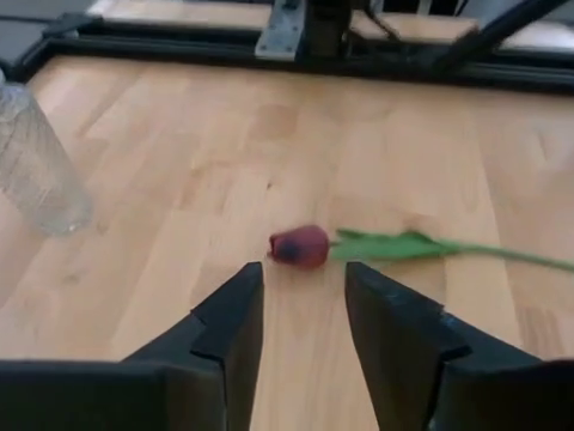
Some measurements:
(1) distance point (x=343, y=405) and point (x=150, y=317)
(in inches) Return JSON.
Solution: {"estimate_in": 5.8}
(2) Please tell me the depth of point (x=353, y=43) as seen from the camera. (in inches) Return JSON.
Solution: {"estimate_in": 19.0}
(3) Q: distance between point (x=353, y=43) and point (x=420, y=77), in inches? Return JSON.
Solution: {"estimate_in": 3.6}
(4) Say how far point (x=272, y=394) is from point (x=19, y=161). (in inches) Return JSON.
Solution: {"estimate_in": 9.5}
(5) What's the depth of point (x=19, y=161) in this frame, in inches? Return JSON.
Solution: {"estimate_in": 10.7}
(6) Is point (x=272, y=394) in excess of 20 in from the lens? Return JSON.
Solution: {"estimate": false}
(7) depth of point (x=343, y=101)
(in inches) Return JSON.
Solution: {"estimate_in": 17.7}
